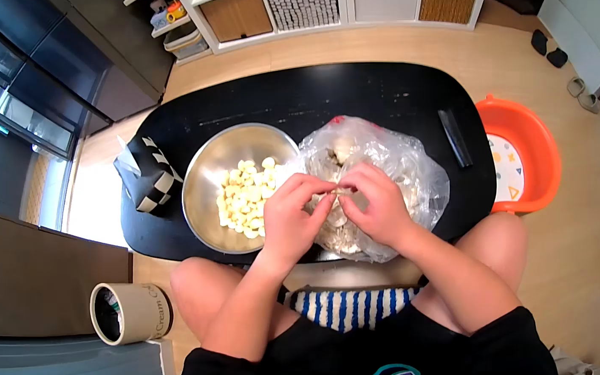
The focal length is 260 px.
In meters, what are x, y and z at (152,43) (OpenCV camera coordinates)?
(-0.803, -0.796, 1.102)

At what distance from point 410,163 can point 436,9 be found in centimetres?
121.1

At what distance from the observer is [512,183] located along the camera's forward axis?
2.085 feet

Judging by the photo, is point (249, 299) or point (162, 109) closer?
point (249, 299)

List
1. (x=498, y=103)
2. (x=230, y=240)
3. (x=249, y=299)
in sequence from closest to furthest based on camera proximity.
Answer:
(x=249, y=299) < (x=230, y=240) < (x=498, y=103)

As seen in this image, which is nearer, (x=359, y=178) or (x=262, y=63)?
(x=359, y=178)

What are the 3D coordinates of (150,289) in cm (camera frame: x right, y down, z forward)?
(-60.2, 39.7, 86.0)

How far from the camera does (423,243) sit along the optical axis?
1.063 ft

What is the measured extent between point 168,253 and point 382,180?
50.4cm

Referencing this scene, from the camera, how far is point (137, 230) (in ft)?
1.897

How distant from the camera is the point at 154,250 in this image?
0.555 metres

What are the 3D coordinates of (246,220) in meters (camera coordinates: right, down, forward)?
(-0.108, 0.066, 0.523)

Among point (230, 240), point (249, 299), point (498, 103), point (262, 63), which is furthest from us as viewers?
point (262, 63)

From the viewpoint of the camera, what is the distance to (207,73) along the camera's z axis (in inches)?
51.99

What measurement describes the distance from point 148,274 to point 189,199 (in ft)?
2.573

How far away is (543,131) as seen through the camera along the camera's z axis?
1.752 ft

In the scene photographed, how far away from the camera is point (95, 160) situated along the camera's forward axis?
1.285 meters

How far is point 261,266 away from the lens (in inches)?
13.67

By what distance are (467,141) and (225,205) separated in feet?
1.775

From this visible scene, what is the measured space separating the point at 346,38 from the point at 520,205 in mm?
1114

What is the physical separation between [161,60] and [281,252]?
1.427 m

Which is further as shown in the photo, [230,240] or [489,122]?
[489,122]

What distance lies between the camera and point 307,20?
3.793 feet
